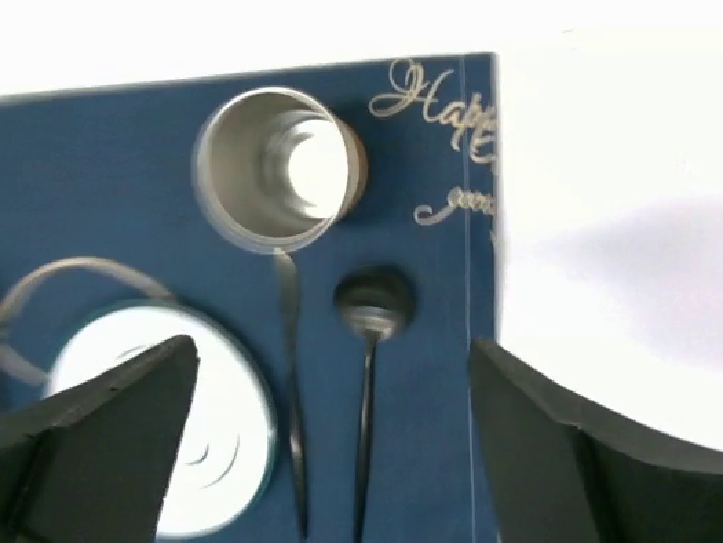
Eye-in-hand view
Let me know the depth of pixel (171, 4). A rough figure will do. 0.36m.
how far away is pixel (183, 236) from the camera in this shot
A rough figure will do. 0.38m.
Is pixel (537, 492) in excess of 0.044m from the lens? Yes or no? Yes.
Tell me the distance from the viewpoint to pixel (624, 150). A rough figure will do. 0.31m.
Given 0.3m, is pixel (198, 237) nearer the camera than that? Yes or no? No.
